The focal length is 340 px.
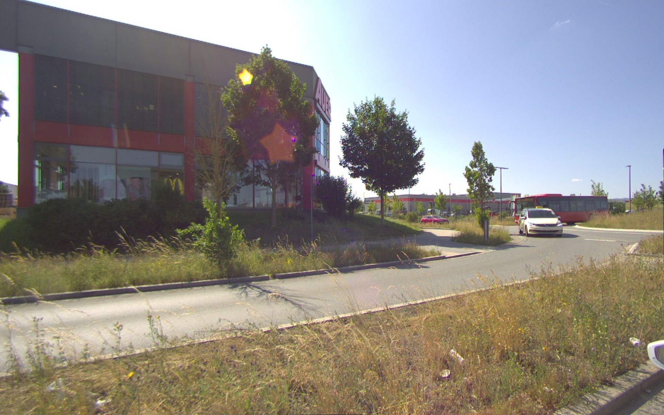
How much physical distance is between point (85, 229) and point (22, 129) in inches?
402

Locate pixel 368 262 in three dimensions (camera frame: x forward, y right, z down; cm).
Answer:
(1044, 104, 155)

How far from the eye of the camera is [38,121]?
1833 cm

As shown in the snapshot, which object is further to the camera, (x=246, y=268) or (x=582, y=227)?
(x=582, y=227)

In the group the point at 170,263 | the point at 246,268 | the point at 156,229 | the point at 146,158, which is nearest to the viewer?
the point at 170,263

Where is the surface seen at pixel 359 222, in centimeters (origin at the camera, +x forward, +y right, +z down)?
(2202, 163, 79)

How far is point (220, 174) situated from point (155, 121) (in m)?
14.3

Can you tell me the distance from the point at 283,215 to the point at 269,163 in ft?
14.7

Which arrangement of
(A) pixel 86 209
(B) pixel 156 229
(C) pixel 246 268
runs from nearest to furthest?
(C) pixel 246 268
(A) pixel 86 209
(B) pixel 156 229

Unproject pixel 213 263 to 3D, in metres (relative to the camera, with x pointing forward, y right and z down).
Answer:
(8.76, -3.11, 1.33)

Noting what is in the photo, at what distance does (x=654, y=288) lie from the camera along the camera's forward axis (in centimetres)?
443

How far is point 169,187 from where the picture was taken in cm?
1502

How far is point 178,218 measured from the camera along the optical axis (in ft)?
48.4

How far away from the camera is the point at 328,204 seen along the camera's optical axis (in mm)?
23956

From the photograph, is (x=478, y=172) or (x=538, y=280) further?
(x=478, y=172)

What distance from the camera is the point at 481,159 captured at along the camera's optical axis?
23.8m

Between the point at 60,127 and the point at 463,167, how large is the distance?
25.0m

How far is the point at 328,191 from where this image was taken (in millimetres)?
23249

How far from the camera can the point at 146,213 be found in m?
14.8

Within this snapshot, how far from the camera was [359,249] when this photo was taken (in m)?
12.3

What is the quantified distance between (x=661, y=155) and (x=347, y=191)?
16.4 meters

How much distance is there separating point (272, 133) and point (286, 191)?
755cm

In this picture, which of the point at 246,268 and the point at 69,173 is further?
the point at 69,173
